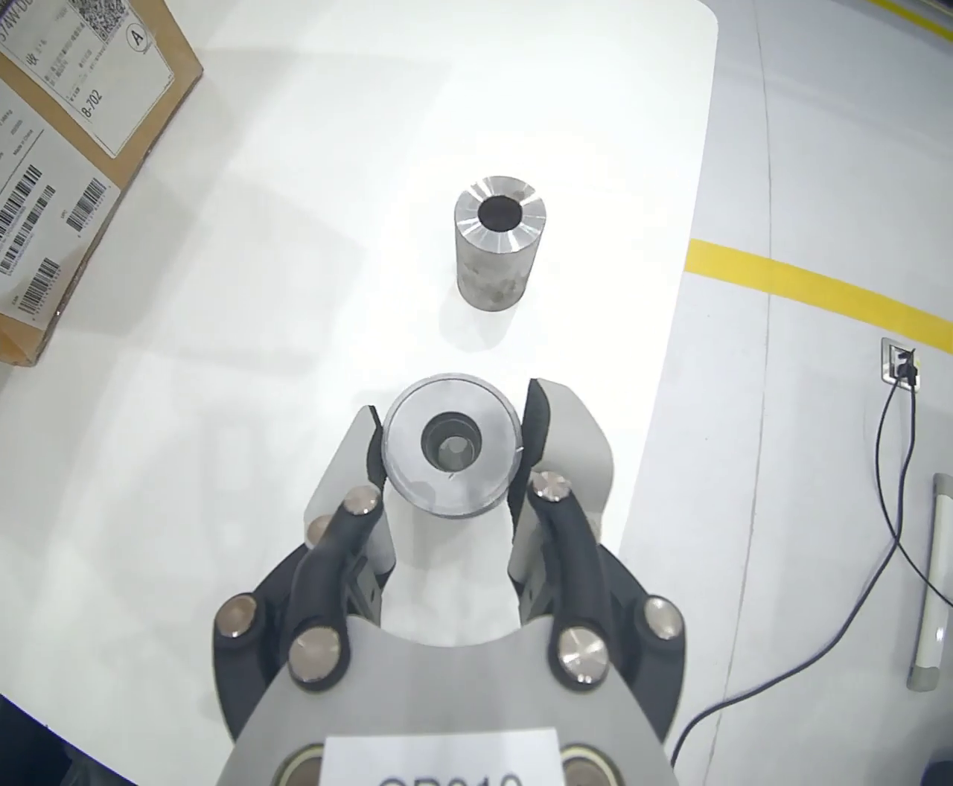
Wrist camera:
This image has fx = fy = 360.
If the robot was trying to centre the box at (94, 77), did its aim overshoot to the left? no
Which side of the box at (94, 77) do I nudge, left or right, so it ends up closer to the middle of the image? left
